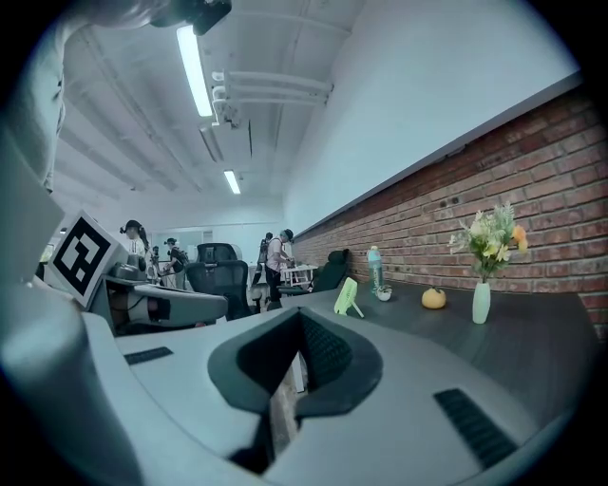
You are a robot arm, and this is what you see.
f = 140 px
Question: Find the depth of pixel (x=351, y=250).
Answer: Maybe 58.3 in.

Question: At what distance from the camera does pixel (x=180, y=312) appear?
Answer: 3.8 in or so.

Question: Give me the depth of pixel (x=269, y=195).
Answer: 193.3 in or so.

Question: Which one is closer to the lens, pixel (x=305, y=271) or pixel (x=394, y=145), in this image?
Answer: Going with pixel (x=394, y=145).

Question: Guess how far pixel (x=381, y=300) is from the lens.
Answer: I'd say 24.9 in.

